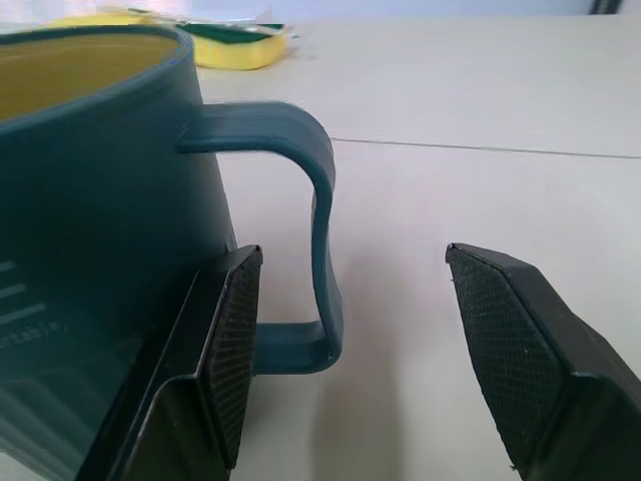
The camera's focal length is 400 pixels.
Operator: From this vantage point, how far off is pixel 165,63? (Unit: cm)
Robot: 6.7 centimetres
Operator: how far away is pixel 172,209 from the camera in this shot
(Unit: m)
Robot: 0.071 metres
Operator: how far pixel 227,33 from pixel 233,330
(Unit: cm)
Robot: 37.8 centimetres
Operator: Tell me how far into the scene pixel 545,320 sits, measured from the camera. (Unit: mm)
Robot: 62 millimetres
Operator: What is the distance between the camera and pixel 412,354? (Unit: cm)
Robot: 13.6 centimetres
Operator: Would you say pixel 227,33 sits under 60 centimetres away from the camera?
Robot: yes
